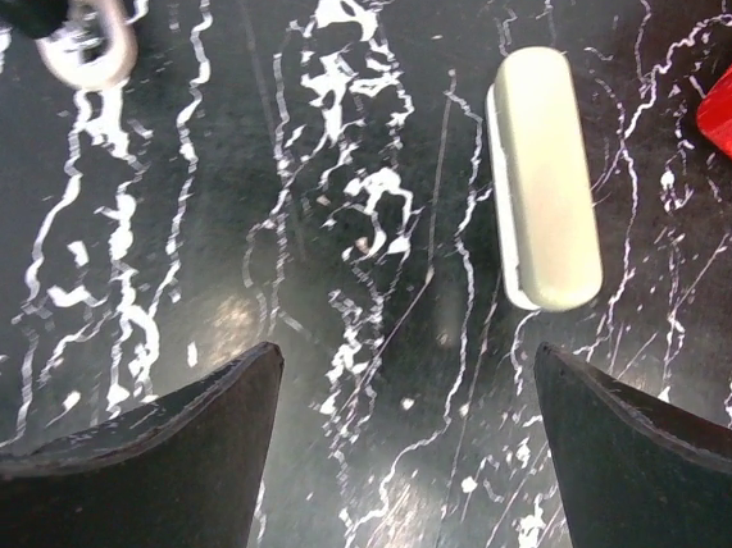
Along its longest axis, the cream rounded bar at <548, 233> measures 101 millimeters.
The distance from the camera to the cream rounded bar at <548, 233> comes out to 186 millimeters.
